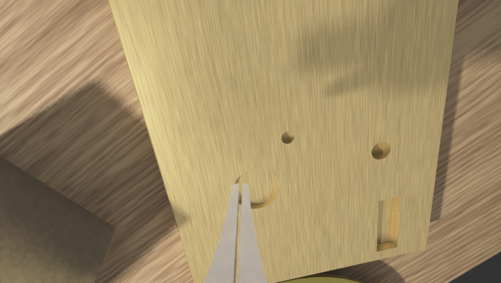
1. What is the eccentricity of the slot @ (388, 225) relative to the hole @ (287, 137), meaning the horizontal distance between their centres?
8.3 centimetres
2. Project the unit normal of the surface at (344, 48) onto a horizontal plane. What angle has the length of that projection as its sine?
0°
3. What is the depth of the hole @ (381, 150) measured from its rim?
0.5 centimetres
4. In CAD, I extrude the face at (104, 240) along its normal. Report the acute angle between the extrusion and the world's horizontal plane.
0°
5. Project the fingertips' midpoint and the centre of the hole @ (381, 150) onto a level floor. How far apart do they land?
7.5 centimetres
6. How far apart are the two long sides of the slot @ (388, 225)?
1.2 centimetres
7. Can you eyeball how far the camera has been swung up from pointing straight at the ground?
25°
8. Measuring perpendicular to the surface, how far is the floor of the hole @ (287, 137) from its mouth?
0.4 centimetres
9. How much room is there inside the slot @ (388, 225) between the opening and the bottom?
0.5 centimetres
